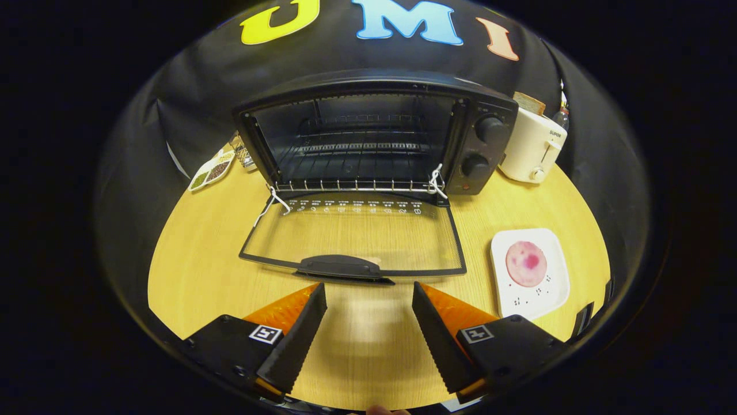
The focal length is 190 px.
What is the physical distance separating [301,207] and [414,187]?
16.9cm

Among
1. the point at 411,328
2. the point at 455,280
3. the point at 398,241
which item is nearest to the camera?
the point at 411,328

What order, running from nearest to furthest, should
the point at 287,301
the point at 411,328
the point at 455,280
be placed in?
the point at 287,301 → the point at 411,328 → the point at 455,280

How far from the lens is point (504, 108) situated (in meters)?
0.131

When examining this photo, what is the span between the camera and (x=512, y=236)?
0.709 ft

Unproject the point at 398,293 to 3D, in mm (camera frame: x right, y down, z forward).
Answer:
(26, 103, 179)

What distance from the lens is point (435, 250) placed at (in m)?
0.216

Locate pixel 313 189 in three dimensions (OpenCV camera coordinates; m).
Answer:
(-0.084, -0.032, 0.247)

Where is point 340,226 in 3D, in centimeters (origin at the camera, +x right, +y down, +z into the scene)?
(-4.4, 2.6, 24.4)

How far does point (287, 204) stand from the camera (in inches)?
10.63

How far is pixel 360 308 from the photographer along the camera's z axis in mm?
167

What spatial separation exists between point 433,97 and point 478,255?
21.9 cm

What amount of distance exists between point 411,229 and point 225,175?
0.459 meters

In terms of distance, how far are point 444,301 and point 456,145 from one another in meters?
0.185

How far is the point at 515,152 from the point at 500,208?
135 millimetres

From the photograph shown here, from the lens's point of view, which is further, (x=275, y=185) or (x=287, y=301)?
(x=275, y=185)

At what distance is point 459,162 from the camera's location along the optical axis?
0.206m

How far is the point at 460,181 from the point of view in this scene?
0.234 m

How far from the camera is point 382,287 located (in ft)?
0.605

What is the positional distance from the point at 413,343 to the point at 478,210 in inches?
9.26

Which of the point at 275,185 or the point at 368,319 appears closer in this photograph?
the point at 368,319

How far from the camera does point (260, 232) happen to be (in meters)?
0.232

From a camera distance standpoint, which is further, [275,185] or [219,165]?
[219,165]
